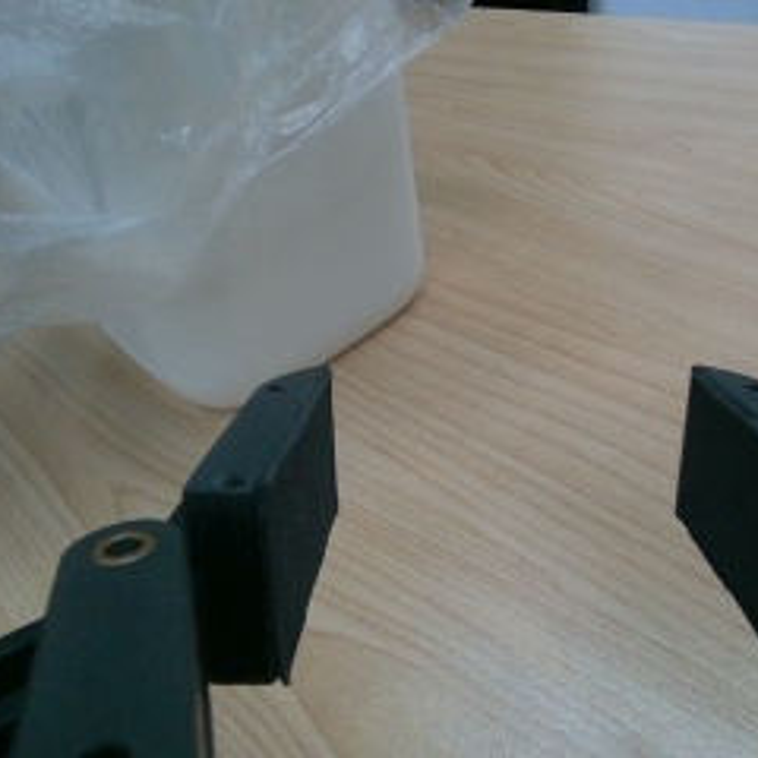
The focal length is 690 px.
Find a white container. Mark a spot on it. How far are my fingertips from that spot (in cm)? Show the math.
Where the fingertips would meet: at (503, 430), depth ≈ 11.2 cm
White container: at (311, 270), depth ≈ 20.8 cm
Forward = object depth - fingertip depth = 20.8 - 11.2 = 9.6 cm
Right of the fingertips ≈ -5.1 cm
Down from the fingertips ≈ -4.2 cm
Straight-line distance = sqrt(forward^2 + right^2 + down^2) = sqrt(9.6^2 + (-5.1)^2 + (-4.2)^2) = 11.7 cm
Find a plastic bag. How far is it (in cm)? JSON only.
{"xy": [99, 112], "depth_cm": 15.2}
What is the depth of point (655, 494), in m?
0.175
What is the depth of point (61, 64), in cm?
14.5
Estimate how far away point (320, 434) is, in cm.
9.7
